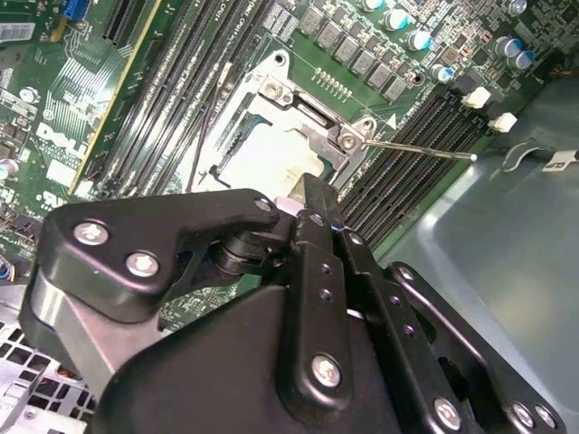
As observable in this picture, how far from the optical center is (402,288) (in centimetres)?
10.3

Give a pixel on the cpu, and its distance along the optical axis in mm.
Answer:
[262,148], 187 mm

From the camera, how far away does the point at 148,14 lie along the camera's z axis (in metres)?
0.162

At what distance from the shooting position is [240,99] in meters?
0.179

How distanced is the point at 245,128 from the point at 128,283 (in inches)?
5.23

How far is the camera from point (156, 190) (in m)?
0.202

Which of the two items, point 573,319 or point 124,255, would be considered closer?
point 124,255

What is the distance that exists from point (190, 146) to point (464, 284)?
155mm

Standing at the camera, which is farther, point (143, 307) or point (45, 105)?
point (45, 105)

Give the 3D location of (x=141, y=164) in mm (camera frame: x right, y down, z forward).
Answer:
(-79, -28, 193)

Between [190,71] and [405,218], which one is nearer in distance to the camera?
[190,71]

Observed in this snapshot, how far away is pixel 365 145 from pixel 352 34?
5.5cm

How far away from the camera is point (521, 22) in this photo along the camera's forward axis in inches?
6.70

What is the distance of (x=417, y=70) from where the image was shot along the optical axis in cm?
17.8

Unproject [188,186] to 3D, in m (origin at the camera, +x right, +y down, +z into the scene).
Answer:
(-0.055, -0.016, 0.199)

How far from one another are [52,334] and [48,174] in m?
0.157

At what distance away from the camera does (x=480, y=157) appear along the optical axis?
0.657ft

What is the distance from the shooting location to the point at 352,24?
0.166 meters
